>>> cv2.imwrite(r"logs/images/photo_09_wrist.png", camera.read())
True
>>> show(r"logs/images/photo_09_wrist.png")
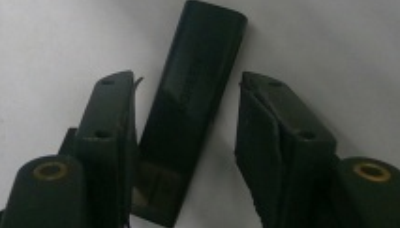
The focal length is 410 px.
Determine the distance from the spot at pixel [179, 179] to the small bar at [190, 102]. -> About 2.1 cm.
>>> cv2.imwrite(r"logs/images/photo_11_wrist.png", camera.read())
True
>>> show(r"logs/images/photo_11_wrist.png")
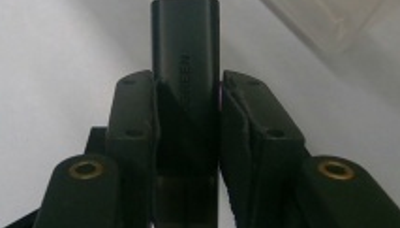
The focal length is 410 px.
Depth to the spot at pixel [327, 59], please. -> About 19.3 cm.
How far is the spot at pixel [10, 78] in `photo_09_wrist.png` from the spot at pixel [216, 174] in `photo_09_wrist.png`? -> About 6.9 cm.
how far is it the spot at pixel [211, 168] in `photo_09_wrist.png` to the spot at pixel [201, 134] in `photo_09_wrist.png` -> About 1.2 cm.
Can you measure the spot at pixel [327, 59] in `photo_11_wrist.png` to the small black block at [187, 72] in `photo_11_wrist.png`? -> About 12.0 cm.
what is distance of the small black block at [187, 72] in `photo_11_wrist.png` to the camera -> About 9.1 cm.
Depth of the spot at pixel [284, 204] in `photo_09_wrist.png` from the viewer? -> About 7.8 cm.
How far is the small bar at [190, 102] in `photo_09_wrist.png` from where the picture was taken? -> About 11.0 cm.
